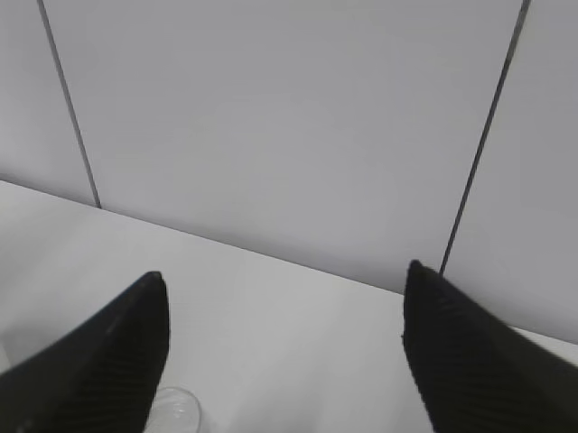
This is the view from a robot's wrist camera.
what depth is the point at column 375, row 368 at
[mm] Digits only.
375

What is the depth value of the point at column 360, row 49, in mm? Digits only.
336

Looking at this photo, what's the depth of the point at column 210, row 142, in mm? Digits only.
446

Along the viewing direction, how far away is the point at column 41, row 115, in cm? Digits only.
51.7

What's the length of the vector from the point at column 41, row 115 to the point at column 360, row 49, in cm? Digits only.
38.6

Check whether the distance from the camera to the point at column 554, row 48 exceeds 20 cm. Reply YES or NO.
YES

